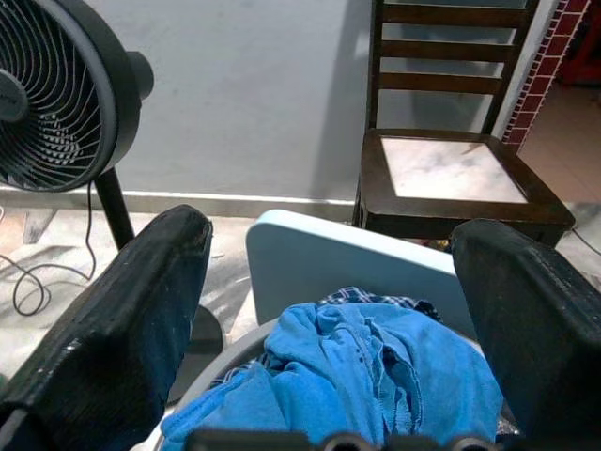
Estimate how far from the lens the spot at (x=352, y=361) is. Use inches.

Depth: 10.2 in.

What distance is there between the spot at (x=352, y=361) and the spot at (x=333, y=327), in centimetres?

About 5.2 cm, straight-line.

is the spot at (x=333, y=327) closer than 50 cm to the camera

Yes.

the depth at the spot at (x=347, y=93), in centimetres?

Somewhere near 109.4 cm.

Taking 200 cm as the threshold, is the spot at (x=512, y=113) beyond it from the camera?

No.

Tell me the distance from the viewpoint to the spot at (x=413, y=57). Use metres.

Approximately 0.958 m.

